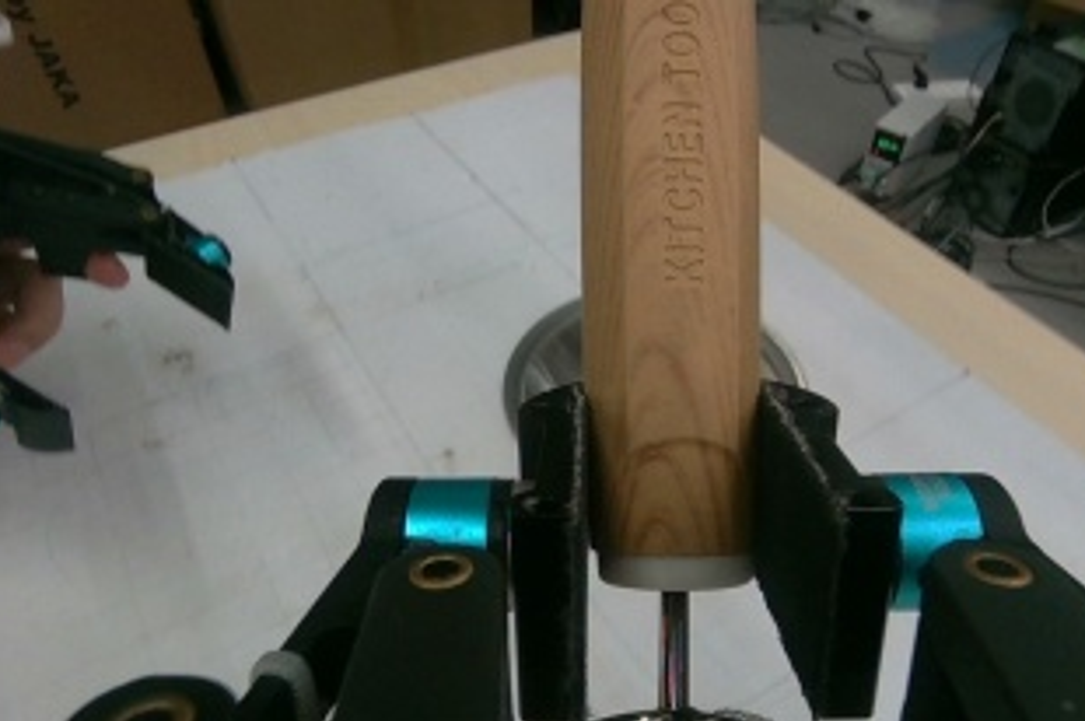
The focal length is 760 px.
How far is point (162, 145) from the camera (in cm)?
55.5
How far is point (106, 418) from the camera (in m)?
0.36
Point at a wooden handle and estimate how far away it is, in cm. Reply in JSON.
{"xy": [670, 215], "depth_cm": 9.7}
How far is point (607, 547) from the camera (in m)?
0.10
